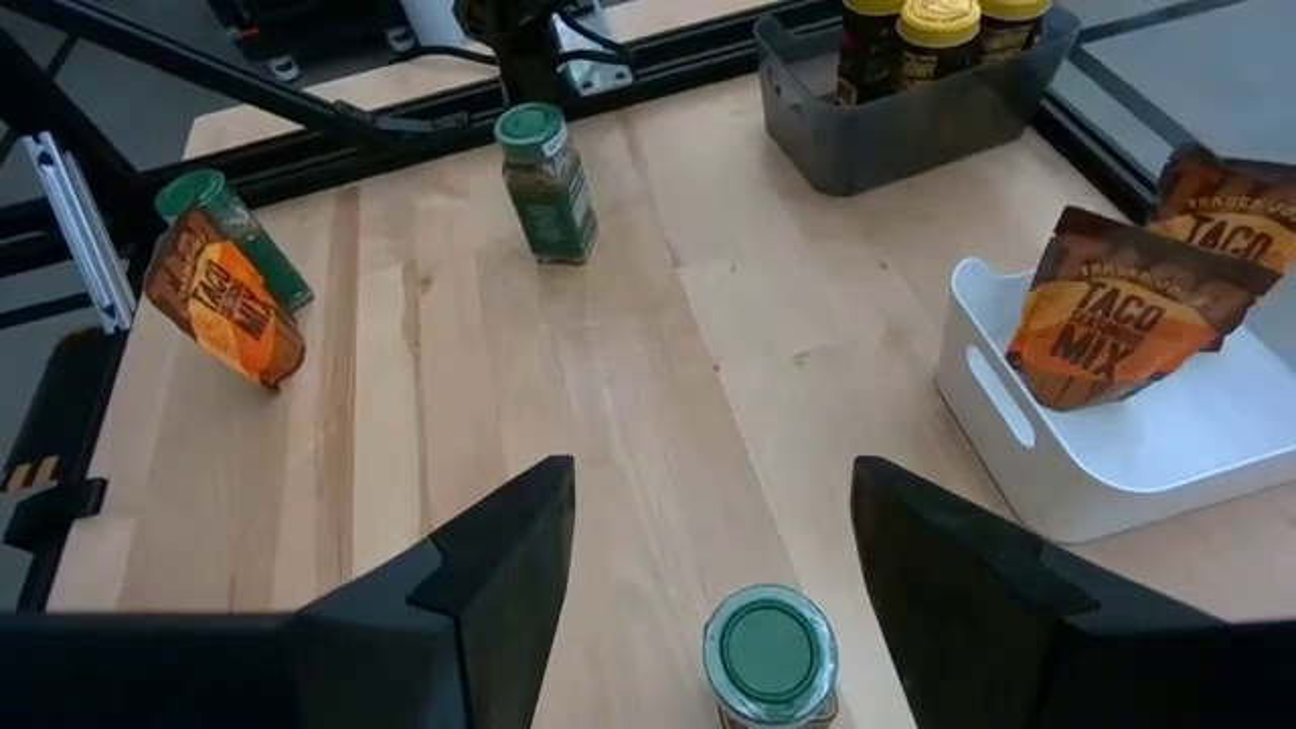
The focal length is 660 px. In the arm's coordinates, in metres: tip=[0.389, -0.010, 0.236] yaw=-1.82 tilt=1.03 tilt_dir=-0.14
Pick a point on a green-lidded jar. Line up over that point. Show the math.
Green-lidded jar: pixel (766, 636)
Where the gripper would land: (761, 670)
Offset right in the picture ~ 0.002 m
Offset up in the picture ~ 0.011 m
Picture right, in the arm's axes = (cos(yaw), sin(yaw)) = (cos(-1.82), sin(-1.82)) = (-0.247, -0.969)
Picture up, in the arm's axes = (-sin(yaw), cos(yaw)) = (0.969, -0.247)
Move = offset right * picture right + offset up * picture up = 0.002 * (-0.247, -0.969) + 0.011 * (0.969, -0.247) = (0.010, -0.005) m
New position = tip + move = (0.389, -0.010) + (0.010, -0.005) = (0.399, -0.015) m
Distance to move = sqrt(0.010**2 + (-0.005)**2) = 0.011 m
Already lined up (within 0.02 m)? 0.011 < 0.02, so yes
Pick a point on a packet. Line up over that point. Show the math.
Packet: pixel (1137, 294)
Where the gripper would land: (761, 670)
Offset right in the picture ~ 0.184 m
Offset up in the picture ~ 0.155 m
Picture right, in the arm's axes = (cos(yaw), sin(yaw)) = (cos(-1.82), sin(-1.82)) = (-0.247, -0.969)
Picture up, in the arm's axes = (-sin(yaw), cos(yaw)) = (0.969, -0.247)
Move = offset right * picture right + offset up * picture up = 0.184 * (-0.247, -0.969) + 0.155 * (0.969, -0.247) = (0.105, -0.217) m
New position = tip + move = (0.389, -0.010) + (0.105, -0.217) = (0.494, -0.227) m
Distance to move = sqrt(0.105**2 + (-0.217)**2) = 0.241 m
Already lined up (within 0.02 m)? 0.241 >= 0.02, so no
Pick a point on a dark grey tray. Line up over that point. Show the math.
Dark grey tray: pixel (865, 144)
Where the gripper would land: (761, 670)
Offset right in the picture ~ 0.102 m
Offset up in the picture ~ 0.341 m
Picture right, in the arm's axes = (cos(yaw), sin(yaw)) = (cos(-1.82), sin(-1.82)) = (-0.247, -0.969)
Picture up, in the arm's axes = (-sin(yaw), cos(yaw)) = (0.969, -0.247)
Move = offset right * picture right + offset up * picture up = 0.102 * (-0.247, -0.969) + 0.341 * (0.969, -0.247) = (0.305, -0.183) m
New position = tip + move = (0.389, -0.010) + (0.305, -0.183) = (0.694, -0.193) m
Distance to move = sqrt(0.305**2 + (-0.183)**2) = 0.356 m
Already lined up (within 0.02 m)? 0.356 >= 0.02, so no
